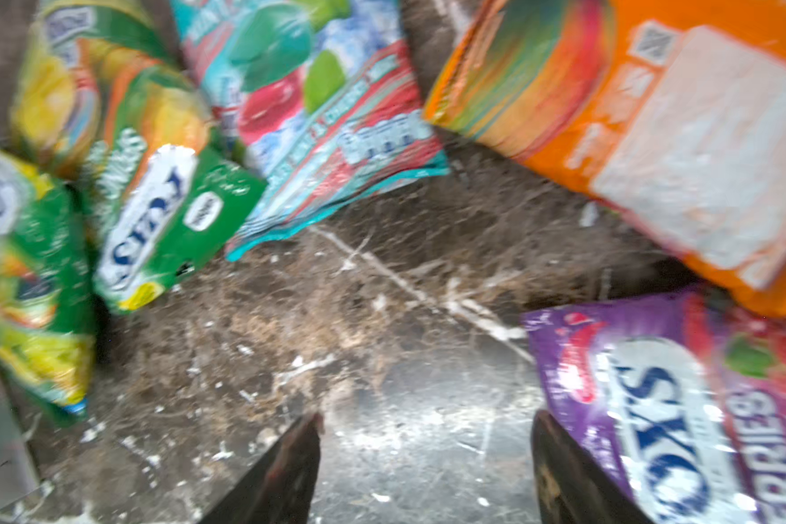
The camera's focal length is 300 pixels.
1. If you were moving the purple pouch seen at x=703, y=400 instead, would you move it left or right, as the camera sees it, to put it dead centre?
left
2. Which side of the purple pouch seen at x=703, y=400 do I nudge, right or left, so it ends up farther from the middle of the image?
left
